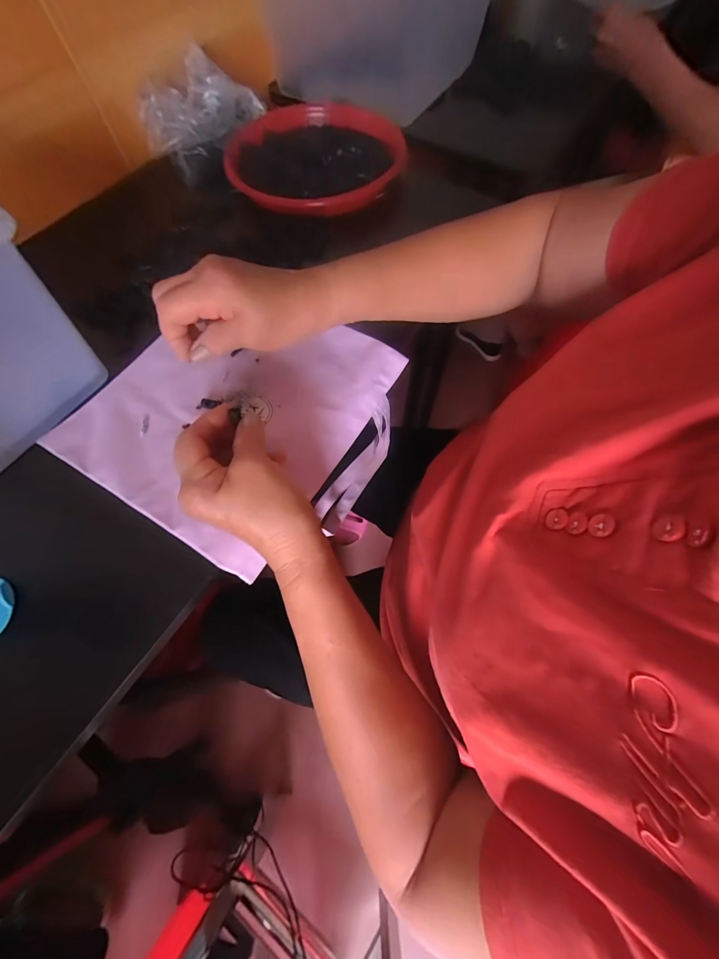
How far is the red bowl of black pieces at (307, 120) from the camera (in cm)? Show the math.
Endpoints: (223, 160), (407, 160)
Actual size: about 25.4 cm
Size in the image = 407 - 223 = 184 px
Focal length: about 350 px
Depth = focal length * actual size / size in the image = 350 * 25.4 / 184 = 48.3 cm
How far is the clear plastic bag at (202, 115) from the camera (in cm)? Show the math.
Endpoints: (231, 78), (157, 154)
Actual size: about 14.6 cm
Size in the image = sqrt((231 - 157)^2 + (154 - 78)^2) = 106 px
Depth = focal length * actual size / size in the image = 350 * 14.6 / 106 = 48.2 cm
